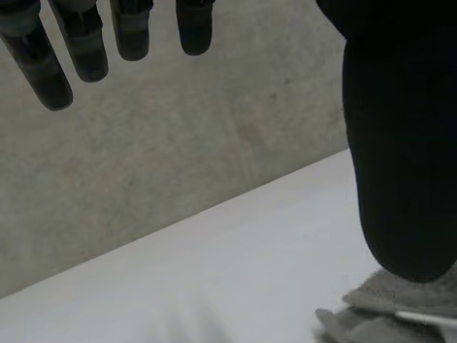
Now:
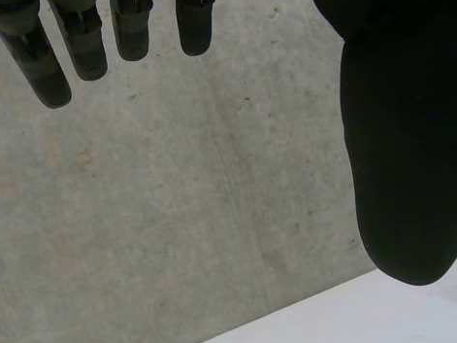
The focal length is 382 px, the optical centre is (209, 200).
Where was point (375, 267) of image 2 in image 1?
hidden
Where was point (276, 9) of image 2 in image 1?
out of view
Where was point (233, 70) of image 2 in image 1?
out of view
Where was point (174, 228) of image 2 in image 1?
[139, 98]
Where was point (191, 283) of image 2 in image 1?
[162, 159]
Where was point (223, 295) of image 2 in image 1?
[197, 172]
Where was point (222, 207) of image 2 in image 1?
[191, 74]
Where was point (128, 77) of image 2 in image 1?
out of view
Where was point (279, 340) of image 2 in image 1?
[257, 207]
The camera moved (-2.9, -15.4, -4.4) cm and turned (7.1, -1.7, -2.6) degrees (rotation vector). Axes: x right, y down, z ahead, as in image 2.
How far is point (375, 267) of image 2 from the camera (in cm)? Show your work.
Same point in image 1: hidden, so can't triangulate
Depth ≈ 82.4 cm
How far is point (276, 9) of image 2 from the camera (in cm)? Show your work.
Same point in image 1: out of view, so can't triangulate
Depth ≈ 74.4 cm
